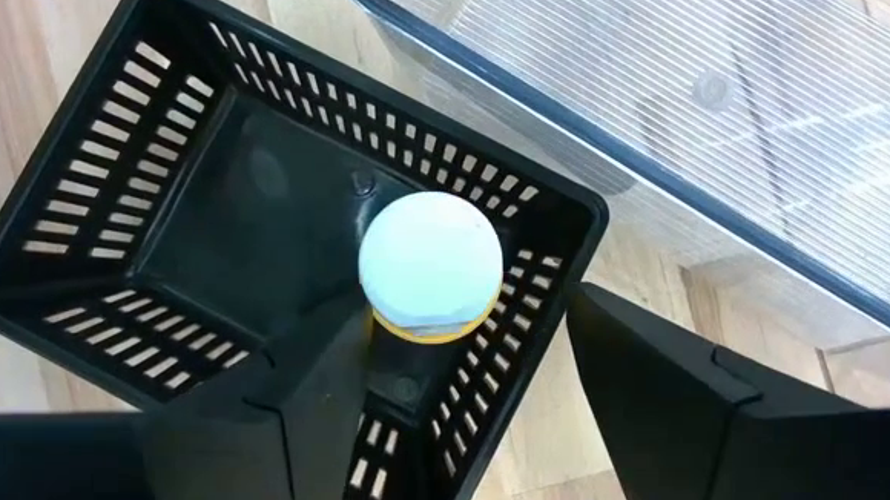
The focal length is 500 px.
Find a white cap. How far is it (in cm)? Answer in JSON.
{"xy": [430, 259], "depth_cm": 9.7}
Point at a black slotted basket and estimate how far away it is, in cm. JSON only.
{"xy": [177, 244], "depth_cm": 19.2}
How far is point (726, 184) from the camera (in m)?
0.20
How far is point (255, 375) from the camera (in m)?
0.07
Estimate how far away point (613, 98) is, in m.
0.20
